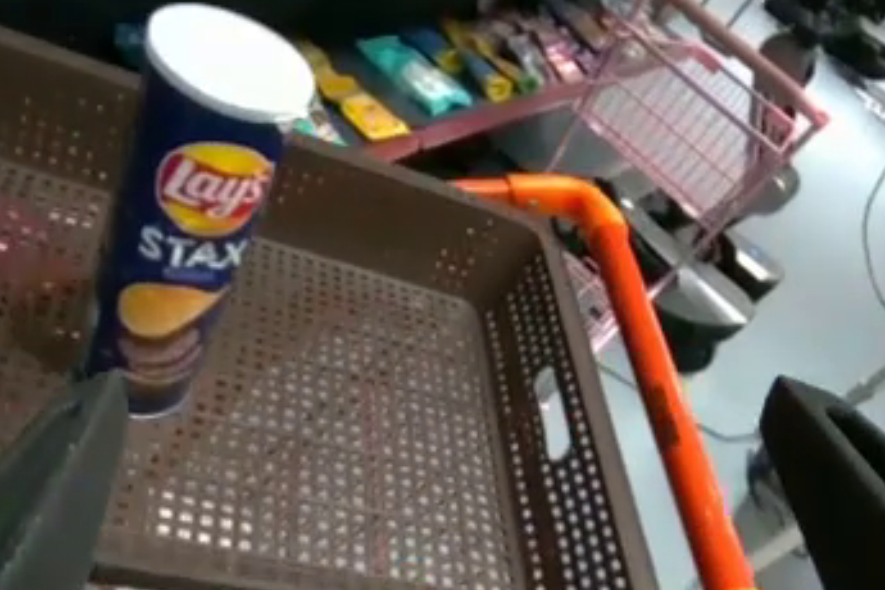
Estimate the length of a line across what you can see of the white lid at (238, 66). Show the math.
True size ≈ 7.0 cm
Edges: (149, 22), (308, 102)
Size in pixels = √((308 − 149)² + (102 − 22)²) = 178 px
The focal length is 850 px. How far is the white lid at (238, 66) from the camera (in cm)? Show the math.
Depth = focal length × true size ÷ size in pixels = 850 × 7.0 ÷ 178 = 33.4 cm
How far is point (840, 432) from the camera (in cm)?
10.7
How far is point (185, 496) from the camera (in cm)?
45.3
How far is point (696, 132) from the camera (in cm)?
173.9
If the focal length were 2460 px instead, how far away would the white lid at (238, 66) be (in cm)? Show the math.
Depth = focal length × true size ÷ size in pixels = 2460 × 7.0 ÷ 178 = 96.7 cm
